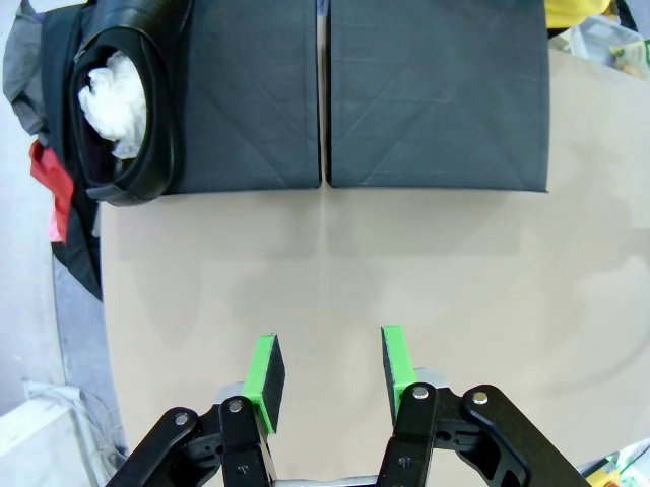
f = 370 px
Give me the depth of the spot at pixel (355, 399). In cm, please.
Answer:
Somewhere near 38.4 cm.
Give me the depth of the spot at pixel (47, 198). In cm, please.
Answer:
Somewhere near 126.0 cm.
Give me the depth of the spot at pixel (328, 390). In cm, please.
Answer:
Somewhere near 38.3 cm.
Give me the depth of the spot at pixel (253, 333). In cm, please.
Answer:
Somewhere near 37.9 cm.
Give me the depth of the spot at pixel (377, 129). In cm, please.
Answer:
Somewhere near 30.3 cm.
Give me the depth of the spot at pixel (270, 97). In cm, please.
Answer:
Somewhere near 29.3 cm.
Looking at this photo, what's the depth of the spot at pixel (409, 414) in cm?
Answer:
It's roughly 9.1 cm from the lens.
